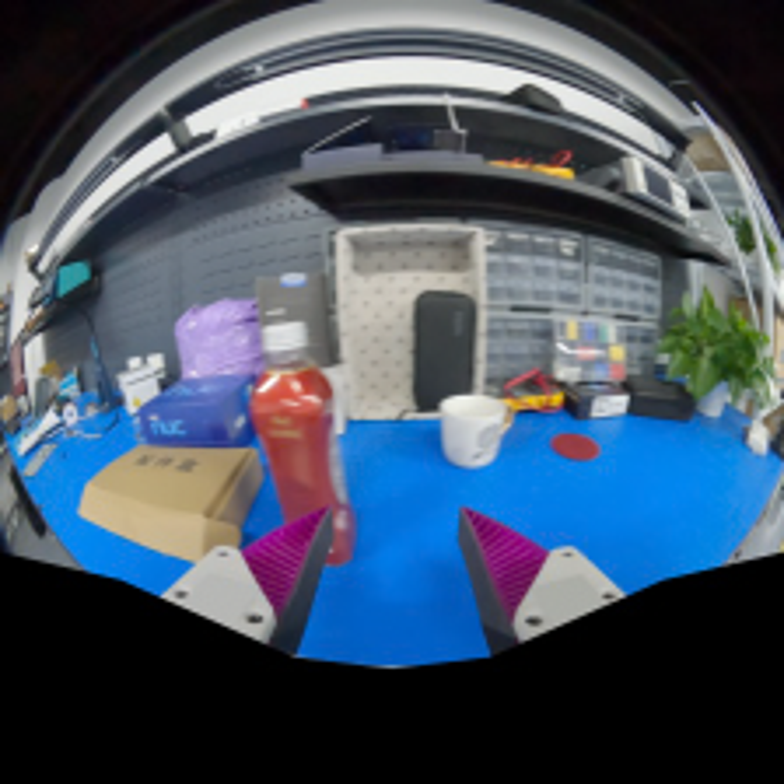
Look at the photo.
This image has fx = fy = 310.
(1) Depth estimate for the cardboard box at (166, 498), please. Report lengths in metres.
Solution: about 0.250 metres
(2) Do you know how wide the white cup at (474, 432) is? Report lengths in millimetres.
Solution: about 81 millimetres
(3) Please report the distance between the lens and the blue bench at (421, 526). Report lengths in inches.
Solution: about 12.5 inches
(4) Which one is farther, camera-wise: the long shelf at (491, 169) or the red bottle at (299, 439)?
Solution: the long shelf
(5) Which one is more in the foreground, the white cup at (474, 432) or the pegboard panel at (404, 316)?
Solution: the white cup
